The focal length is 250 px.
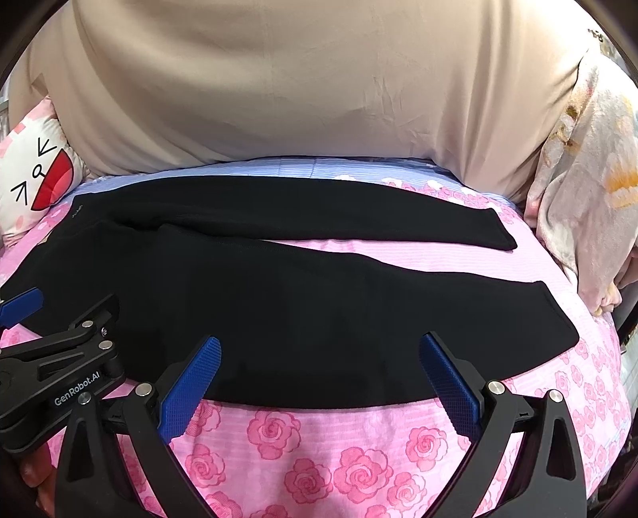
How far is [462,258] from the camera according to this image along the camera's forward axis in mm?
295

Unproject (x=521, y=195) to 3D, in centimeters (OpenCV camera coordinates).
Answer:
(50.9, -18.3, 45.0)

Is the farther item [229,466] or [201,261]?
[201,261]

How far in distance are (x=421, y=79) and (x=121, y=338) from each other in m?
0.554

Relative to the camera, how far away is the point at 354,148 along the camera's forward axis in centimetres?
45.3

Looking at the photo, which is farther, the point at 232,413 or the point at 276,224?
the point at 276,224

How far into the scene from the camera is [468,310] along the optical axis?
22.3 cm

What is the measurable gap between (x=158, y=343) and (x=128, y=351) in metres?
0.033

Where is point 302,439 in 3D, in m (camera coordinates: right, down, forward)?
(-0.012, 0.113, 0.134)

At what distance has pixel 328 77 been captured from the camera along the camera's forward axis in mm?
310

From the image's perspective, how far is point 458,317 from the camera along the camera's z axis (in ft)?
0.708

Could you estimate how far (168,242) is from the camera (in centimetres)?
26.2

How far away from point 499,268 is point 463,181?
282 mm

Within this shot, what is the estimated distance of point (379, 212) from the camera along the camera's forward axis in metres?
0.335

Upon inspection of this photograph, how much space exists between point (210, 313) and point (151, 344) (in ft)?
0.204

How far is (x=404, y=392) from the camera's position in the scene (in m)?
0.160

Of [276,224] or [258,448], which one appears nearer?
[258,448]
